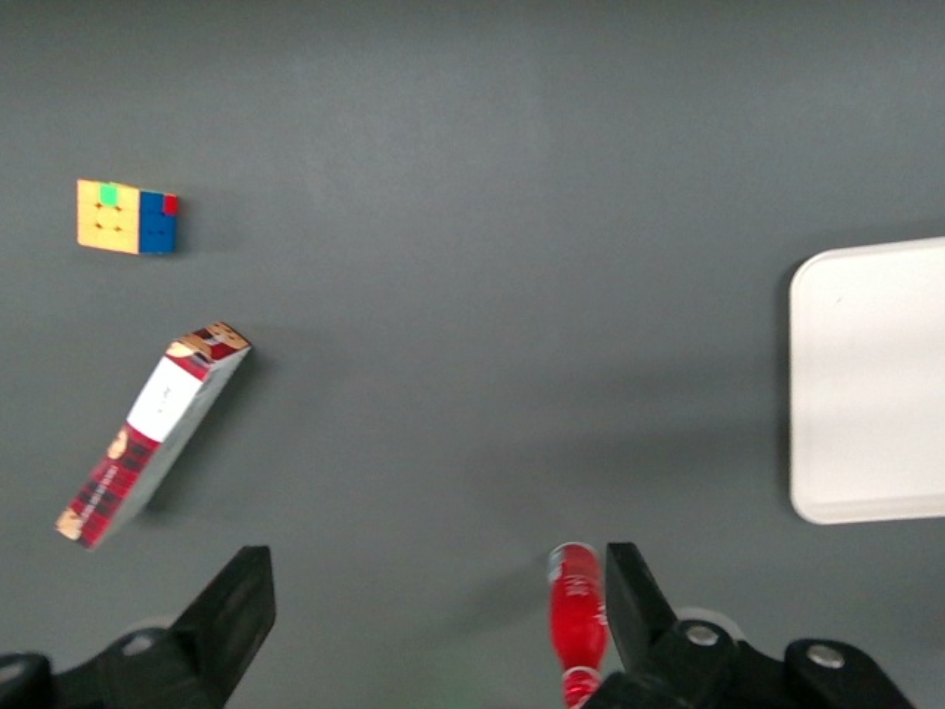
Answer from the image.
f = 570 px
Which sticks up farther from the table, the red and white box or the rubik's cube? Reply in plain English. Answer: It's the red and white box.
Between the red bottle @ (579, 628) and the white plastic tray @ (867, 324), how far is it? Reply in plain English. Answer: Somewhere around 38 cm.
